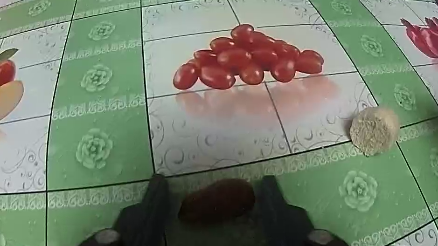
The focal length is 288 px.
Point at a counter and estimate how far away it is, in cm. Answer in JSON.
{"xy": [105, 119], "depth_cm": 14.7}
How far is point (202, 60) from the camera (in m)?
0.173
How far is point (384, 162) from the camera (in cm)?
13.4
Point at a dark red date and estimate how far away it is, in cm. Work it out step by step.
Location: (217, 207)
Opposite edges: (178, 214), (254, 192)
Size in pixels = sqrt((254 - 178)**2 + (214 - 192)**2) = 79 px
Real size ~ 3.3 cm
Depth = focal length * real size / size in pixels = 288 * 3.3 / 79 = 12.0 cm
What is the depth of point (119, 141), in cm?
13.9
